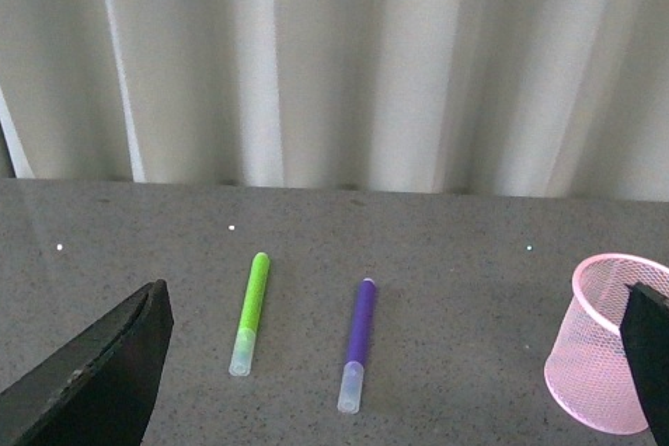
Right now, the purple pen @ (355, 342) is 363 mm from the gripper tips.
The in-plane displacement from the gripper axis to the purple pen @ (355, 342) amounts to 4 mm to the right and 264 mm down.
